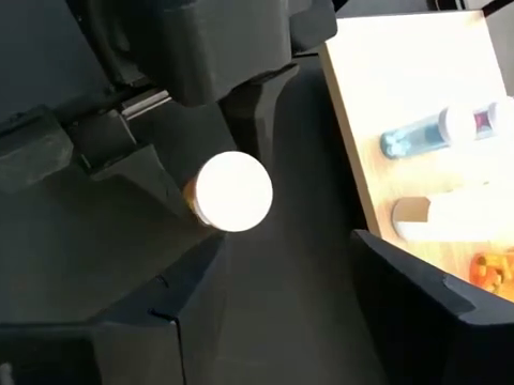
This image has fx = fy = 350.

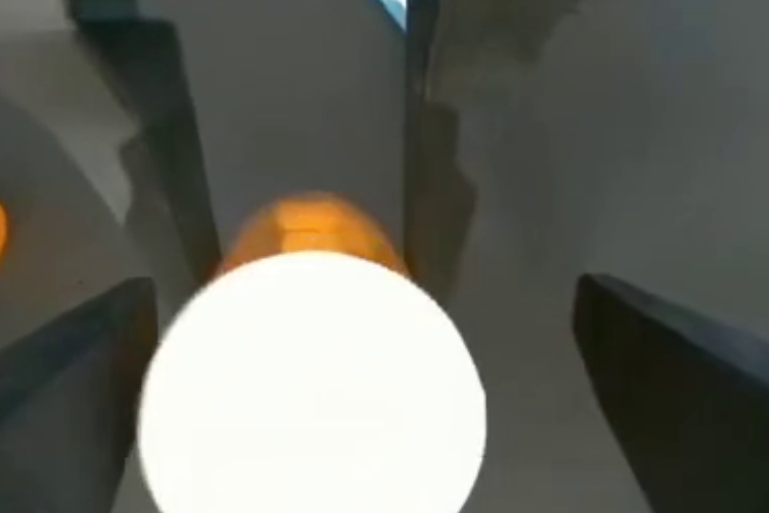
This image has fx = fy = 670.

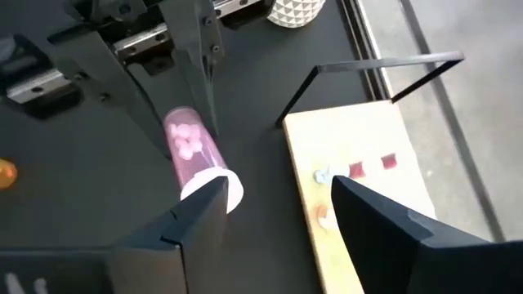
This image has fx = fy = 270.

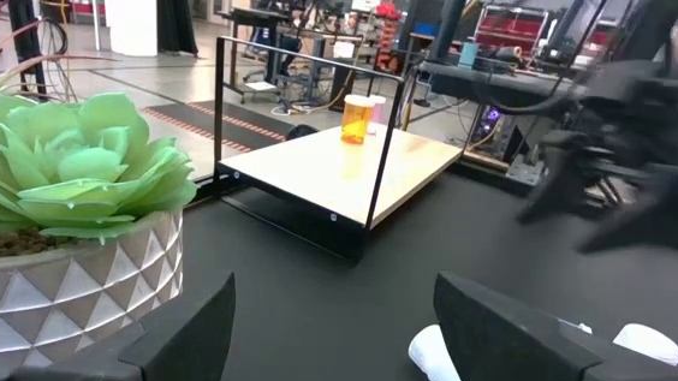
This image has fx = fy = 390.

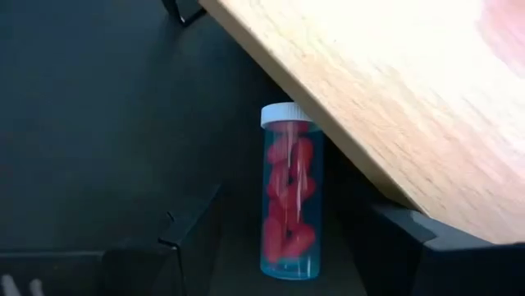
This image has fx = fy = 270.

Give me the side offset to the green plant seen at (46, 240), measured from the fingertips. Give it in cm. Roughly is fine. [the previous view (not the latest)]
10 cm to the left.
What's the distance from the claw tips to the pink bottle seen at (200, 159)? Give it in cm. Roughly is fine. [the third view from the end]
4 cm.
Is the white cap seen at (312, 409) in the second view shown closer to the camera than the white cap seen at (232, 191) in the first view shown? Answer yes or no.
Yes.
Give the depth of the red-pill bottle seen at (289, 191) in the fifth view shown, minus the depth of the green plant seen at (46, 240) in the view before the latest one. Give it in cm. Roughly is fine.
-4 cm.
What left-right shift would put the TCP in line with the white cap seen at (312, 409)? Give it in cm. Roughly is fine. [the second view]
1 cm to the left.
